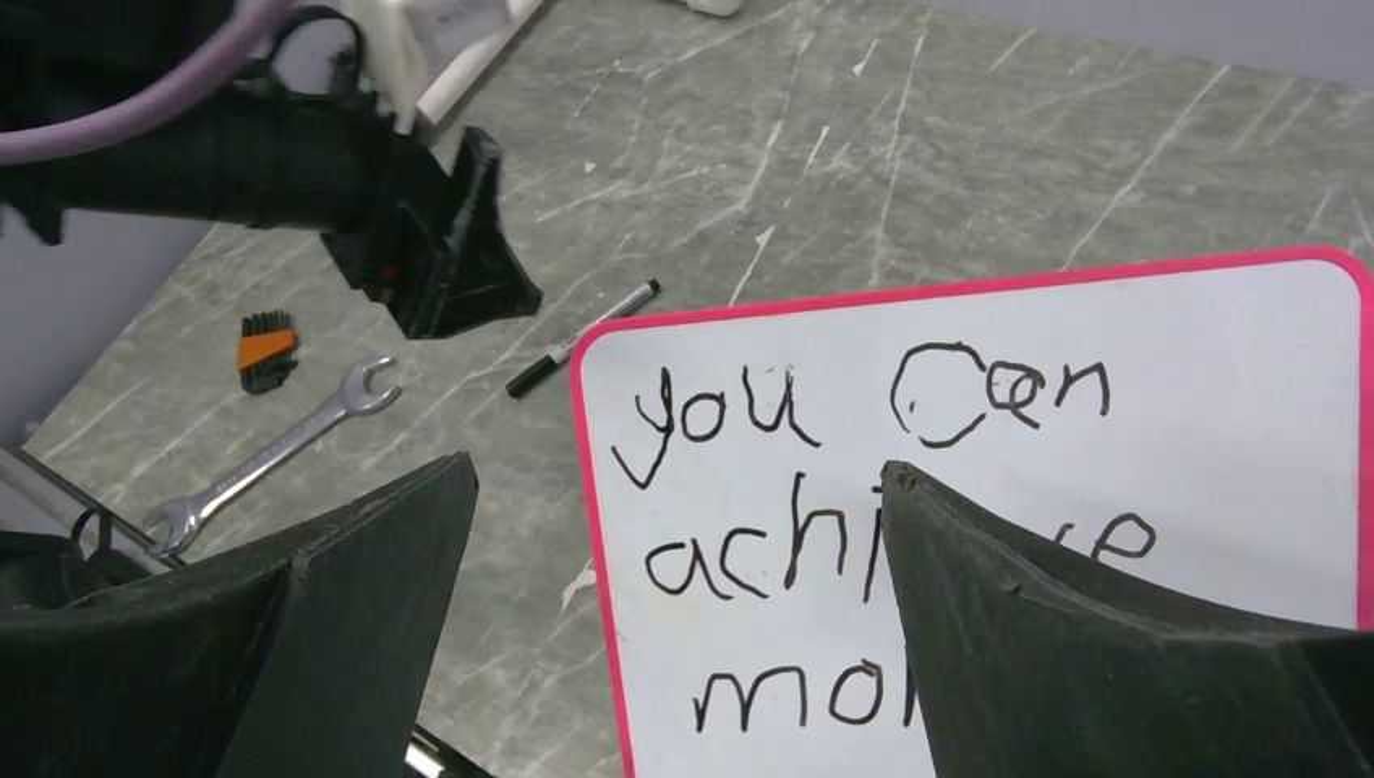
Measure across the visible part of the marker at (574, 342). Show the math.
True size ~ 14.2 cm
Edges: (509, 392), (657, 281)
Apparent size = sqrt((657 - 509)**2 + (392 - 281)**2) = 185 px
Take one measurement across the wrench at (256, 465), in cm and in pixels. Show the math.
True size ~ 19.1 cm
Edges: (158, 535), (370, 386)
Apparent size = sqrt((370 - 158)**2 + (535 - 386)**2) = 259 px
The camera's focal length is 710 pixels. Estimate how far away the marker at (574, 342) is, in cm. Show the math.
Depth = focal length * true size / apparent size = 710 * 14.2 / 185 = 54.5 cm
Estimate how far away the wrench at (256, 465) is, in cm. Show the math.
Depth = focal length * true size / apparent size = 710 * 19.1 / 259 = 52.4 cm
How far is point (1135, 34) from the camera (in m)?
0.576
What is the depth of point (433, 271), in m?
0.315
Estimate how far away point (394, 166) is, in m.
0.302
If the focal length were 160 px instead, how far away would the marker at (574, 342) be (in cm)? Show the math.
Depth = focal length * true size / apparent size = 160 * 14.2 / 185 = 12.3 cm
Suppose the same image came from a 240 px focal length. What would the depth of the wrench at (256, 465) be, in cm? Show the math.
Depth = focal length * true size / apparent size = 240 * 19.1 / 259 = 17.7 cm
